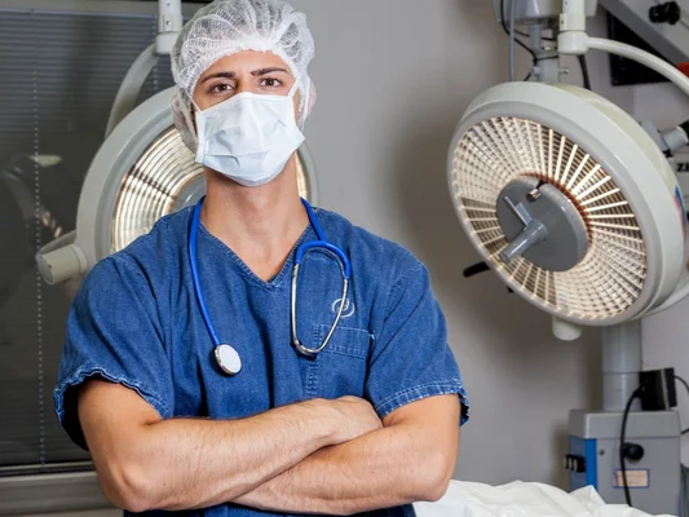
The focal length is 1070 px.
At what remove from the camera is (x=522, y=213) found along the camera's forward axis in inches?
84.4

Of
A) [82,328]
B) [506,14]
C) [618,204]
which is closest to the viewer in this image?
[82,328]

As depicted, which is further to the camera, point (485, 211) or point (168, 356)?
point (485, 211)

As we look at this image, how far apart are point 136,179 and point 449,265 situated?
113 centimetres

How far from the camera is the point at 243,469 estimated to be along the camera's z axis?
1.33m

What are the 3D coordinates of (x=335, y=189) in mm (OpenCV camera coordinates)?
(-24, -183, 2846)

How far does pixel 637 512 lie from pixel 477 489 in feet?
1.05

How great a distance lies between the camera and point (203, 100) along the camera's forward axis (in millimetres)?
1558

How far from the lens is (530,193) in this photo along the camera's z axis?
2.11m

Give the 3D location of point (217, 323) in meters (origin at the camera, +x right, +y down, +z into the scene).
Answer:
(-0.18, 0.09, 1.48)

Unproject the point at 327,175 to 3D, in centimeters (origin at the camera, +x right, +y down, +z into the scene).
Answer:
(-4, -22, 284)

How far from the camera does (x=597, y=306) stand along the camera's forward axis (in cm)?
217

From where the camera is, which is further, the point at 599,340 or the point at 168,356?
the point at 599,340

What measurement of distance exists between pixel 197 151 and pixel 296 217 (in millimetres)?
174

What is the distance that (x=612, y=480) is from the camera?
95.0 inches

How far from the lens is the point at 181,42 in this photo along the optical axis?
159 cm

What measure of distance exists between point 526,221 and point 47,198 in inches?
51.4

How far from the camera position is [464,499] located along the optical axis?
2.08 metres

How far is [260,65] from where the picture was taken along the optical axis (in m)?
1.55

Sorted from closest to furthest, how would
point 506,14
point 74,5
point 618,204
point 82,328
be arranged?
point 82,328, point 618,204, point 506,14, point 74,5

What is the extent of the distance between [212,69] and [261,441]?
1.80 feet

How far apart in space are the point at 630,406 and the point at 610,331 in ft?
0.58

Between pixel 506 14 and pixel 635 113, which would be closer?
pixel 506 14
